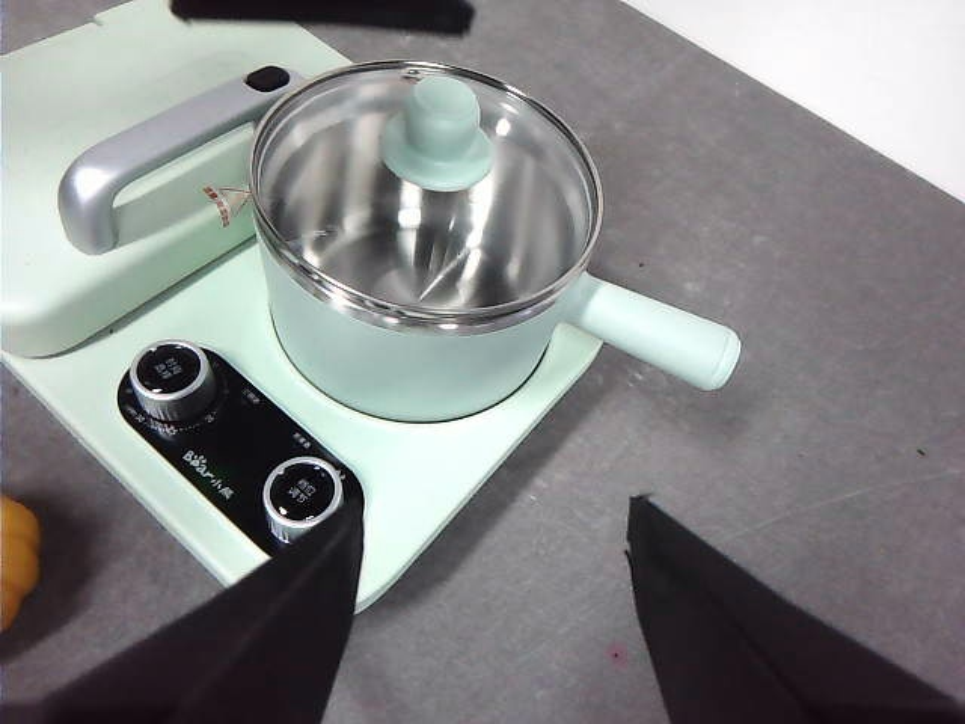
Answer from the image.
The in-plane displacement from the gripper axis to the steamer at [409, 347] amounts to 3.6 cm to the left and 2.6 cm down.
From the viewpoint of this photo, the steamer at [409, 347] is 28.4 cm away.
